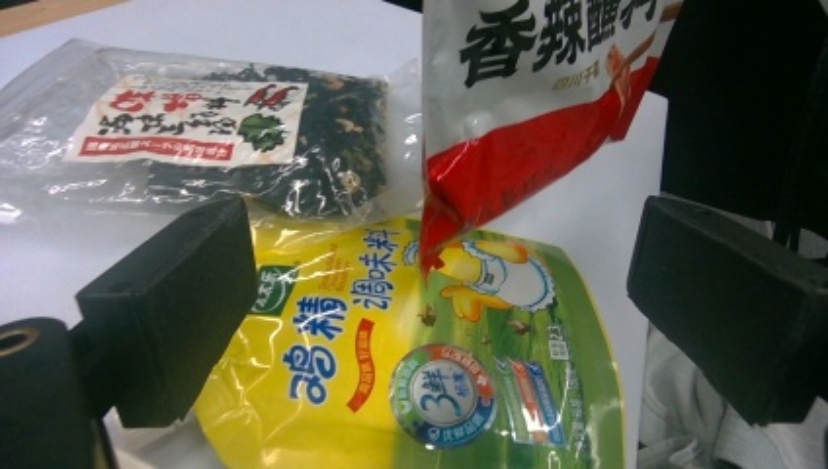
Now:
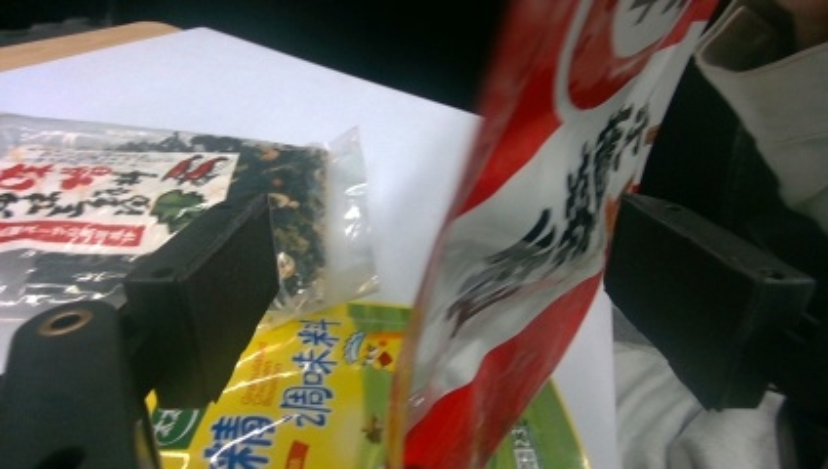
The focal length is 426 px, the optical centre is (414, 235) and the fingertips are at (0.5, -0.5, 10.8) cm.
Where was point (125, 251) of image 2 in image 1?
[220, 163]
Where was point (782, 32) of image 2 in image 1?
out of view
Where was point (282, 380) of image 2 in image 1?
[351, 273]
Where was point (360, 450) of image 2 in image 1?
[416, 329]
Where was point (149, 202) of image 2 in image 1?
[235, 123]
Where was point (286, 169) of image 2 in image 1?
[350, 97]
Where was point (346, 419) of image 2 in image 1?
[405, 306]
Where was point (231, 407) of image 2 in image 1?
[311, 290]
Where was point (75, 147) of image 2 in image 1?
[168, 77]
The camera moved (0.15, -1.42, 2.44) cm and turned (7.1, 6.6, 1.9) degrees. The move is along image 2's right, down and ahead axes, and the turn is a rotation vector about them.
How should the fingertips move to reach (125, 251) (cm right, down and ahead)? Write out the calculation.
In image 1: (220, 163)
Lens distortion: small
Corrected for the turn = (220, 163) rotated by (-7.1, -6.6, -1.9) degrees = (159, 221)
Shift in x = 159 − 125 = 34 px
Pixels from centre = 159 − 414 = -255 px
Depth = (focal length × move right − pixels from centre × move ahead) ÷ shift = (426 × 0.15 − (-255) × 2.44) ÷ 34 = (63.9 − (-622.2)) ÷ 34 = 686.1 ÷ 34 = 20.2 cm
Right of the camera = (x − centre x) × depth ÷ focal length = (125 − 414) × 20.2 ÷ 426 = -13.7 cm
Down from the camera = (y − centre y) × depth ÷ focal length = (251 − 235) × 20.2 ÷ 426 = 0.8 cm
Offset = (right, down, depth) − fingertips = (-13.7, 0.8, 20.2) − (0.5, -0.5, 10.8) = (-14.2, 1.3, 9.4) cm
If I closed now, would that point be between the fingertips? no
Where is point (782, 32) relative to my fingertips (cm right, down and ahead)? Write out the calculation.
In image 1: out of view, so can't triangulate
Estimated depth ≈ 21.6 cm
Right of the camera ≈ 18.8 cm
Down from the camera ≈ -10.4 cm
Offset = (right, down, depth) − fingertips = (18.8, -10.4, 21.6) − (0.5, -0.5, 10.8) = (18.3, -9.9, 10.8) cm
If I closed now, would that point be between the fingertips? no
